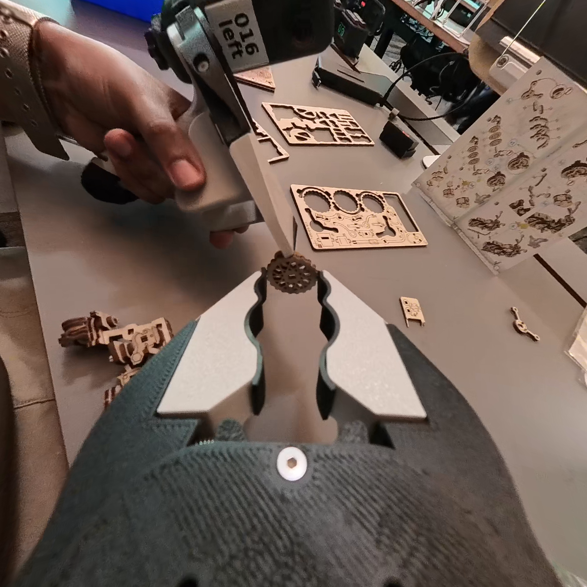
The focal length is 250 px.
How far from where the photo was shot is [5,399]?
161 millimetres

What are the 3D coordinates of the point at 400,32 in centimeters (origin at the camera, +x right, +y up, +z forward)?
(71.1, 173.8, 163.8)

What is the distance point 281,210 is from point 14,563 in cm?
21.9

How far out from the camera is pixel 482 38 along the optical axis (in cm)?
31.8

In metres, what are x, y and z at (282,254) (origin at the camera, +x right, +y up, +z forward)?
(-0.006, 0.023, 0.145)

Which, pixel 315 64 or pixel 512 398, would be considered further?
pixel 315 64

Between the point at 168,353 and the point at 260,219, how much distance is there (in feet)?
0.368

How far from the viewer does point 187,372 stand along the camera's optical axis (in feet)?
0.240

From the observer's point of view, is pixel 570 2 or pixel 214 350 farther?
pixel 570 2

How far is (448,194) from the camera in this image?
1.122 ft

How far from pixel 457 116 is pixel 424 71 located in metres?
0.483

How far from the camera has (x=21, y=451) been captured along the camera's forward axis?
6.05 inches

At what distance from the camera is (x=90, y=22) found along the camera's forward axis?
31.4cm

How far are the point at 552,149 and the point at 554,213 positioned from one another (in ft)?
0.229

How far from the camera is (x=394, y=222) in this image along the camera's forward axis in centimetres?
31.0

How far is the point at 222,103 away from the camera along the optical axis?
0.407 ft

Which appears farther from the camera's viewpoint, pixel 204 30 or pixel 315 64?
pixel 315 64

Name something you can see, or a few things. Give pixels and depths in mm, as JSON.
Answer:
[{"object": "grey table", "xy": [127, 260], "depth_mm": 183}]
